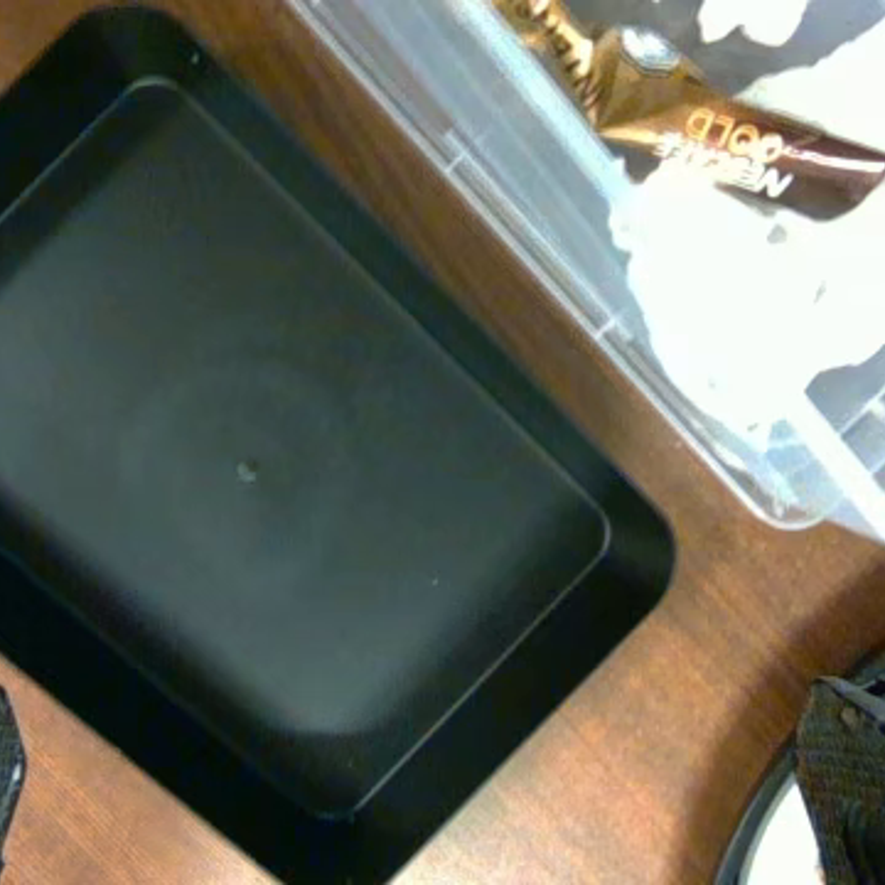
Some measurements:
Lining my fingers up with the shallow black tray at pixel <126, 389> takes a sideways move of 10.5 cm to the left.
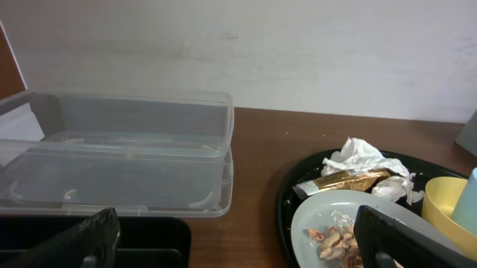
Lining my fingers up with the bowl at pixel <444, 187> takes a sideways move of 29.7 cm to the right.
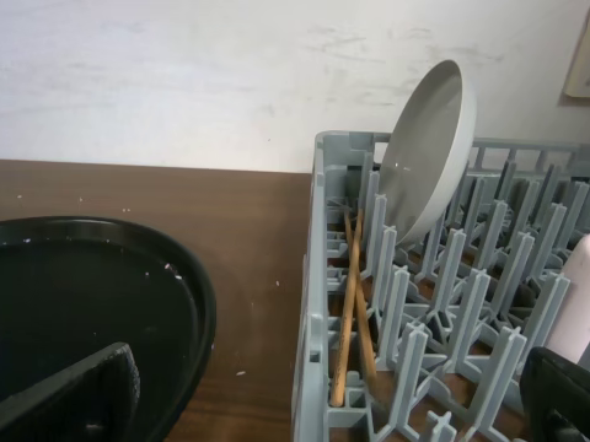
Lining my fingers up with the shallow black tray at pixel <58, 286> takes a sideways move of 24.4 cm to the left.
